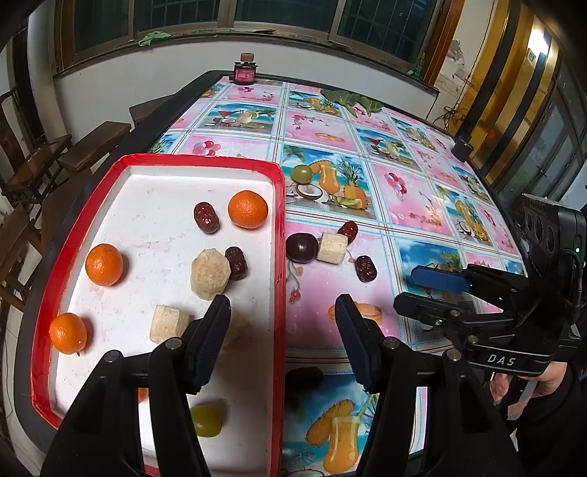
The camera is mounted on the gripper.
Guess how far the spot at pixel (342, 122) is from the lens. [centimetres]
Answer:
about 42.1 cm
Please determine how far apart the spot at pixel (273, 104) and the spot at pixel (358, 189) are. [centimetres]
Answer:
about 28.5 cm
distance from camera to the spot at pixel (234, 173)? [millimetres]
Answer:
about 249 mm
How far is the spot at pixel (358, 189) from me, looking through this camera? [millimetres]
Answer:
about 291 mm
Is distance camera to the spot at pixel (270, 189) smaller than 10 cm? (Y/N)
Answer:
N
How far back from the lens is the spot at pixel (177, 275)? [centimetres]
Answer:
about 17.6 cm
